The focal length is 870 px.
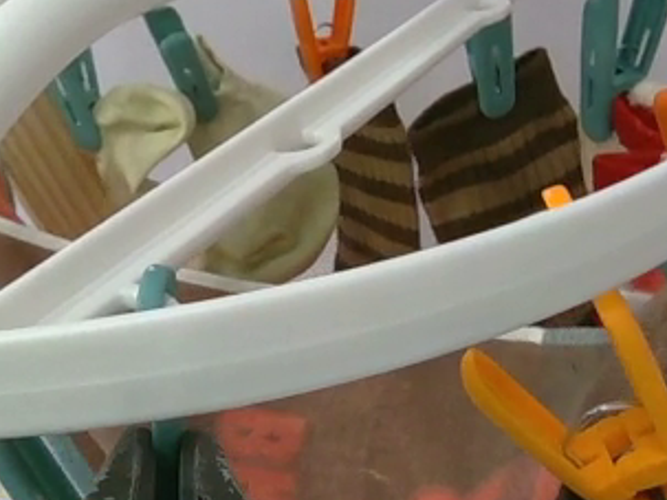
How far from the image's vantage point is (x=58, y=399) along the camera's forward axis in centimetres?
11.0

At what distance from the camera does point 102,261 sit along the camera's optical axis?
0.438 feet

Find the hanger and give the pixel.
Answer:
(152, 355)

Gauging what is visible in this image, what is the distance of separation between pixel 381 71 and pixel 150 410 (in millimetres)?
107

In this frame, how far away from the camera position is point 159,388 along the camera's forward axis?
0.11 meters

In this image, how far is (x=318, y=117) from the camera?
0.587 ft

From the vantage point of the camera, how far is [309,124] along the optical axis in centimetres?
17.7

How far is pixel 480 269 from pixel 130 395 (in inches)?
2.02

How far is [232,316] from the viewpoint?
0.11 meters

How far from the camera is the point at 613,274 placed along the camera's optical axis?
0.14 metres

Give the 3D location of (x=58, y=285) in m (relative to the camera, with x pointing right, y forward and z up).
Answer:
(-0.042, 0.127, -0.005)

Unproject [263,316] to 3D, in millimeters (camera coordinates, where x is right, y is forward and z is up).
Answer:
(-9, 113, -9)

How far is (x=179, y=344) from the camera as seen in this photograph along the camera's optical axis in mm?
111
